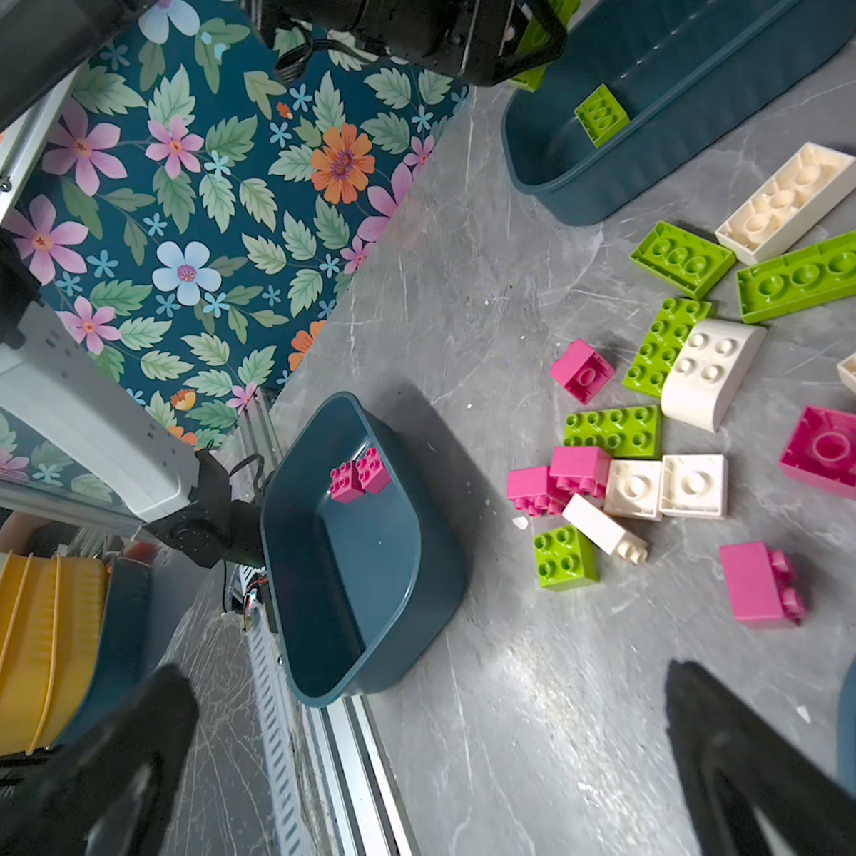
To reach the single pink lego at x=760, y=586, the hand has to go right.
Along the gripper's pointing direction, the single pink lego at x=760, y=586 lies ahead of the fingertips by 9.5cm.
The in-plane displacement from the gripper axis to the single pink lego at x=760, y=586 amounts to 15.2cm right and 7.3cm down.
